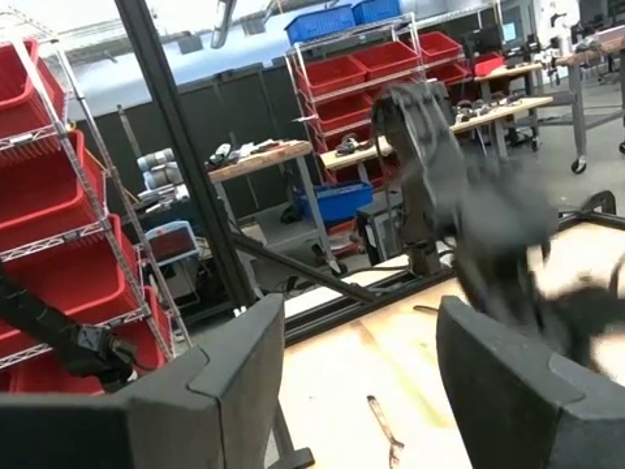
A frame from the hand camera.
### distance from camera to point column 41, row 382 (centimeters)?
approximately 161.6 cm

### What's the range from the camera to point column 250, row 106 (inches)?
approximately 171.7 in

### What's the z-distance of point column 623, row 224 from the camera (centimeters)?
approximately 80.3 cm

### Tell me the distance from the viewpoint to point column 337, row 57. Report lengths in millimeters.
approximately 3550 mm

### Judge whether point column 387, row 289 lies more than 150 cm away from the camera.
nope

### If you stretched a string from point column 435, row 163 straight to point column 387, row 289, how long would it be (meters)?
approximately 0.431 m

